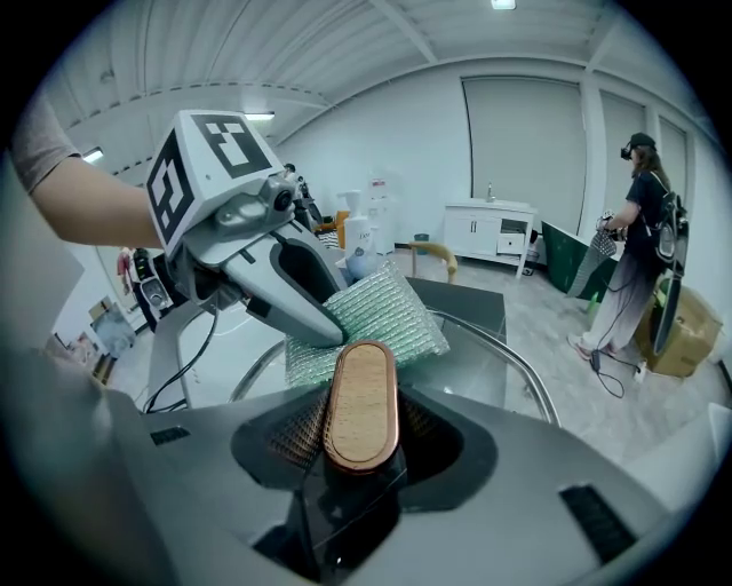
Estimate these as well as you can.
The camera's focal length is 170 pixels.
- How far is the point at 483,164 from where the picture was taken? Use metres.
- 1.648 m.
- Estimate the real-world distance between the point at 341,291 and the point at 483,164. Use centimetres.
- 278.8 cm.
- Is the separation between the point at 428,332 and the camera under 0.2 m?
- Yes.
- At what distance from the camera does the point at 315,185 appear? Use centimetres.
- 322.9 cm.
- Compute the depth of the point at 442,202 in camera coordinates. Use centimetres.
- 218.7 cm.
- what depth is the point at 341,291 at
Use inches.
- 5.7 in.
